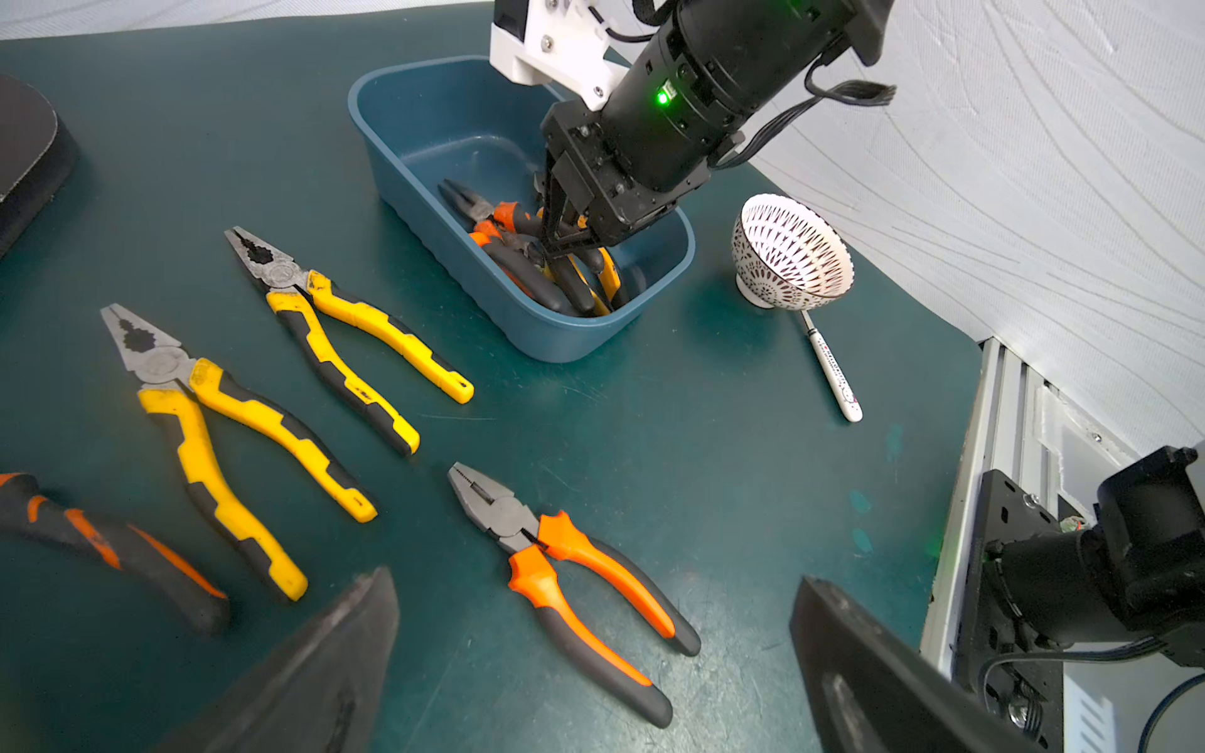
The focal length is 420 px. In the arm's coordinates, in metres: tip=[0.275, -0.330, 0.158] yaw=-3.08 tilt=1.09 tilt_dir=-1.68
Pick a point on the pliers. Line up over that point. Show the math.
Pliers: pixel (529, 537)
Where the gripper would land: (506, 638)
Gap right in the image: about 0.006 m
Gap up in the image: about 0.044 m
Image right, in the arm's axes = (cos(yaw), sin(yaw)) = (cos(-3.08), sin(-3.08)) = (-0.998, -0.062)
Image up, in the arm's axes = (-sin(yaw), cos(yaw)) = (0.062, -0.998)
Move = gap right * image right + gap up * image up = 0.006 * (-0.998, -0.062) + 0.044 * (0.062, -0.998) = (-0.003, -0.044) m
Goal = tip + move = (0.275, -0.330) + (-0.003, -0.044) = (0.272, -0.374) m
Length of the move = sqrt((-0.003)^2 + (-0.044)^2) = 0.044 m
Already lined up (within 0.02 m)? 0.044 >= 0.02, so no
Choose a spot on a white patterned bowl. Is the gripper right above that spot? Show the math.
White patterned bowl: pixel (792, 260)
Where the gripper would land: (506, 638)
Gap right in the image: about 0.235 m
Gap up in the image: about 0.292 m
Image right, in the arm's axes = (cos(yaw), sin(yaw)) = (cos(-3.08), sin(-3.08)) = (-0.998, -0.062)
Image up, in the arm's axes = (-sin(yaw), cos(yaw)) = (0.062, -0.998)
Move = gap right * image right + gap up * image up = 0.235 * (-0.998, -0.062) + 0.292 * (0.062, -0.998) = (-0.216, -0.306) m
Goal = tip + move = (0.275, -0.330) + (-0.216, -0.306) = (0.059, -0.636) m
Length of the move = sqrt((-0.216)^2 + (-0.306)^2) = 0.375 m
Lined up (within 0.02 m)? 0.375 >= 0.02, so no
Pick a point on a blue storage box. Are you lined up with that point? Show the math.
Blue storage box: pixel (445, 121)
Where the gripper would land: (506, 638)
Gap right in the image: about -0.093 m
Gap up in the image: about 0.342 m
Image right, in the arm's axes = (cos(yaw), sin(yaw)) = (cos(-3.08), sin(-3.08)) = (-0.998, -0.062)
Image up, in the arm's axes = (-sin(yaw), cos(yaw)) = (0.062, -0.998)
Move = gap right * image right + gap up * image up = -0.093 * (-0.998, -0.062) + 0.342 * (0.062, -0.998) = (0.114, -0.336) m
Goal = tip + move = (0.275, -0.330) + (0.114, -0.336) = (0.389, -0.666) m
Length of the move = sqrt(0.114^2 + (-0.336)^2) = 0.355 m
Lined up (within 0.02 m)? 0.355 >= 0.02, so no
